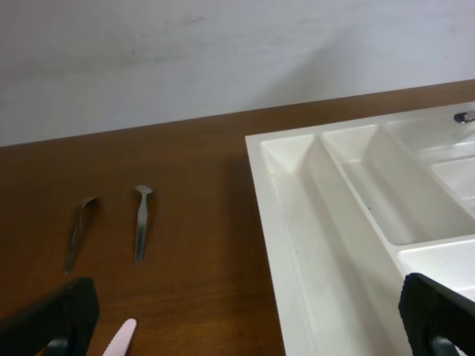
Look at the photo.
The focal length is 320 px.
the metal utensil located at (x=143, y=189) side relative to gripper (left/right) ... left
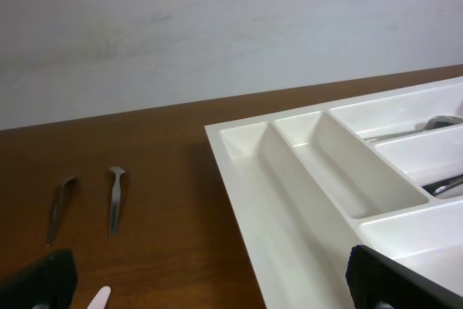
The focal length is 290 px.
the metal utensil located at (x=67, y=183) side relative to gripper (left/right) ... left
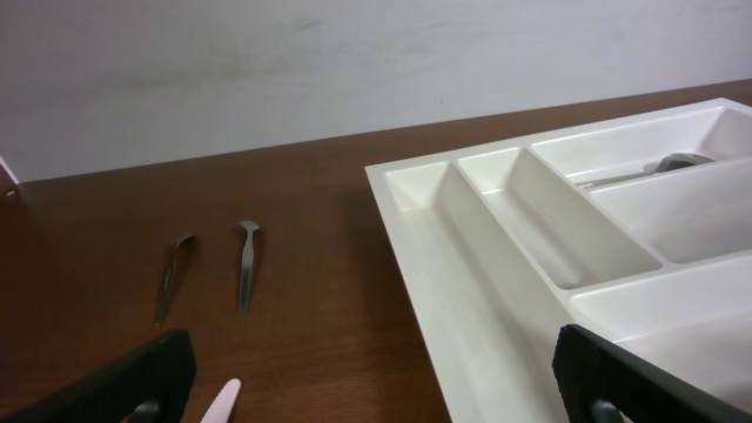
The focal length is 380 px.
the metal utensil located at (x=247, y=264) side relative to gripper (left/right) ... left
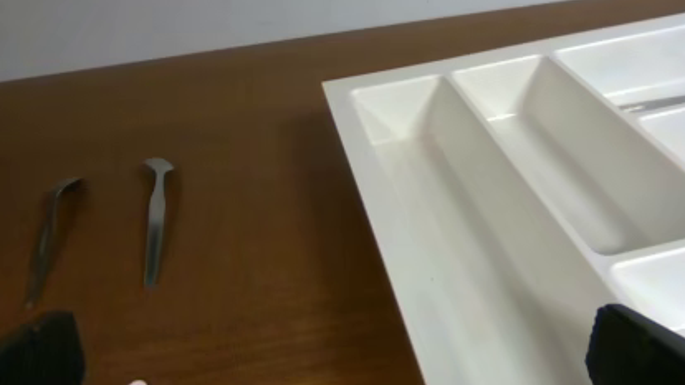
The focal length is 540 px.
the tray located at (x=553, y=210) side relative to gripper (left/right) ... right
